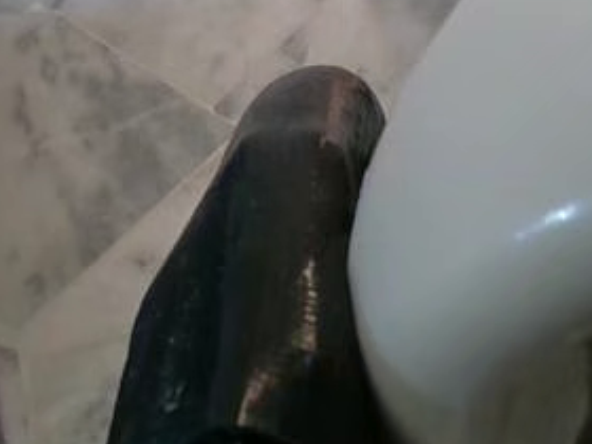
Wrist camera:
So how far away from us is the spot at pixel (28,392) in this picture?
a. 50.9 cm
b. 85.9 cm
b
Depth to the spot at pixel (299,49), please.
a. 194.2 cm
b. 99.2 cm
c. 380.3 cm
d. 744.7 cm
b
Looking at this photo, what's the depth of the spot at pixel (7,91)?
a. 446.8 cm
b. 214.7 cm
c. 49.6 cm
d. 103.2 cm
d
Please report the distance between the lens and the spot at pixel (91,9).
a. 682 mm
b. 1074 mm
b
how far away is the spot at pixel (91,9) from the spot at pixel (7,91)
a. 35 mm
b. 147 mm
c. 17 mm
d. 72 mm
b
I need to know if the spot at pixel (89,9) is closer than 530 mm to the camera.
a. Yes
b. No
b
